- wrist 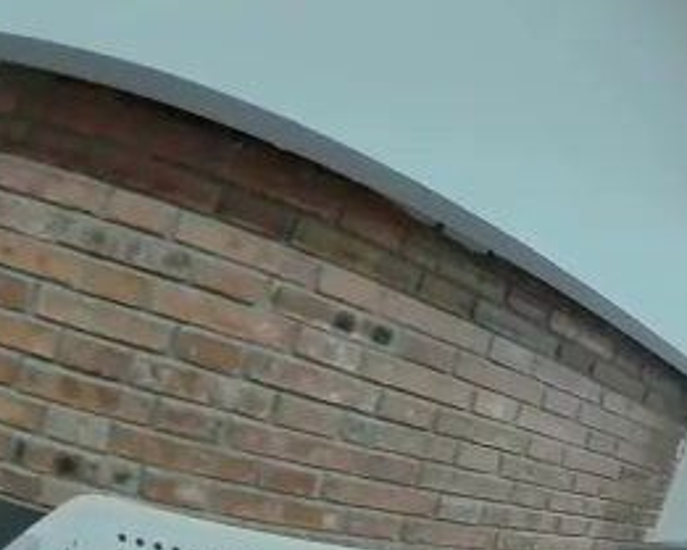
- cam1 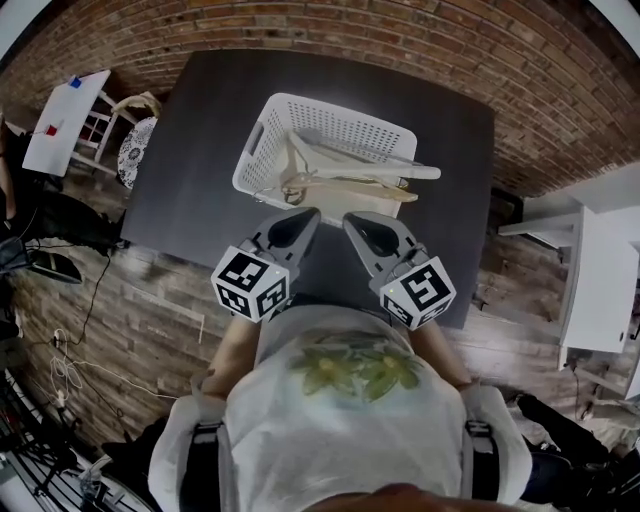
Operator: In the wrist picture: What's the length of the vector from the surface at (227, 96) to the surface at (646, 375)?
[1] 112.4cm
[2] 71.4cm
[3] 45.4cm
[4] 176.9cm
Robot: [1] 112.4cm
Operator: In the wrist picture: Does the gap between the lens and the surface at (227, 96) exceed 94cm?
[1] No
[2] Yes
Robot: [1] No
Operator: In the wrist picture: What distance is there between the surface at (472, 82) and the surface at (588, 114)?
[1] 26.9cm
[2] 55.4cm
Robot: [1] 26.9cm
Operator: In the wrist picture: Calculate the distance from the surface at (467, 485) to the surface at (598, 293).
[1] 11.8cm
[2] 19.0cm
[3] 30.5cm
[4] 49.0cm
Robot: [4] 49.0cm
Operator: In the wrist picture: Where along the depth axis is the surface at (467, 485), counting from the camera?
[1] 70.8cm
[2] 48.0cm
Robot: [1] 70.8cm
